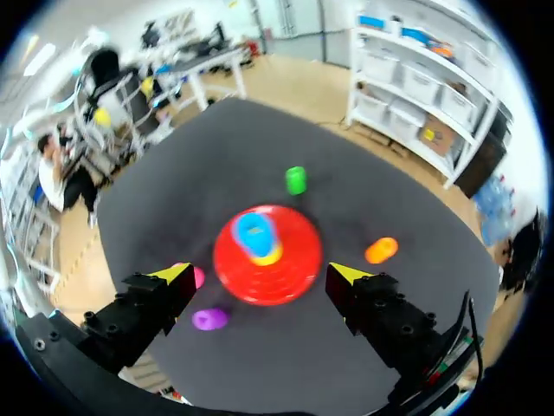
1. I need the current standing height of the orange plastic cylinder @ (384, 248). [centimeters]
It's 5.4 centimetres tall.
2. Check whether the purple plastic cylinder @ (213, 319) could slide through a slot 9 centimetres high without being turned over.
yes
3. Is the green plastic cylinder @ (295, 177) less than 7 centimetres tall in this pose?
yes
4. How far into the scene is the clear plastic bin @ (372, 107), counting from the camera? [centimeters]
117.8 centimetres from the camera.
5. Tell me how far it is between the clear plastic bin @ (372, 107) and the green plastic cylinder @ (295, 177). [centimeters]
140.1 centimetres
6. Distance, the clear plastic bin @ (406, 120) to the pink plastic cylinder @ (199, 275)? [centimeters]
About 152.6 centimetres apart.
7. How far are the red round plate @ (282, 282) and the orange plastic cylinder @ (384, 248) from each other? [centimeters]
~16.3 centimetres
